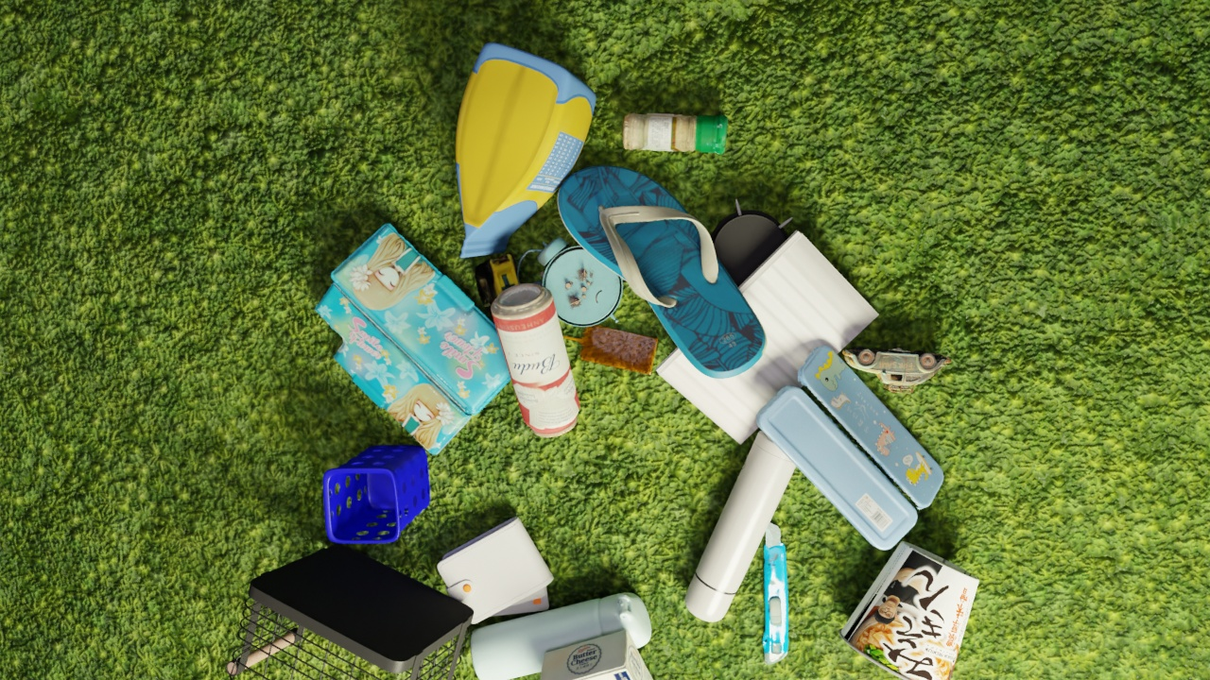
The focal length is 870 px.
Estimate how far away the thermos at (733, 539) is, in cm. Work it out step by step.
Edge pixels: (776, 444), (698, 618)
Physical size across the line of sight: about 21.5 cm
Size in the image = sqrt((776 - 698)^2 + (618 - 444)^2) = 191 px
Distance from the camera = focal length * physical size / size in the image = 870 * 21.5 / 191 = 97.9 cm
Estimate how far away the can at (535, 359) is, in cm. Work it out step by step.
Edge pixels: (515, 285), (559, 436)
Physical size across the line of sight: about 17.2 cm
Size in the image = sqrt((559 - 515)^2 + (436 - 285)^2) = 157 px
Distance from the camera = focal length * physical size / size in the image = 870 * 17.2 / 157 = 95.3 cm
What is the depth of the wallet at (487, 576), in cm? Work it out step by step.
Edge pixels: (451, 596), (538, 549)
Physical size across the line of sight: about 11.8 cm
Size in the image = sqrt((538 - 451)^2 + (596 - 549)^2) = 99 px
Distance from the camera = focal length * physical size / size in the image = 870 * 11.8 / 99 = 103.7 cm
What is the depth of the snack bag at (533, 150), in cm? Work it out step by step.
Edge pixels: (540, 57), (473, 257)
Physical size across the line of sight: about 22.0 cm
Size in the image = sqrt((540 - 473)^2 + (257 - 57)^2) = 211 px
Distance from the camera = focal length * physical size / size in the image = 870 * 22.0 / 211 = 90.7 cm
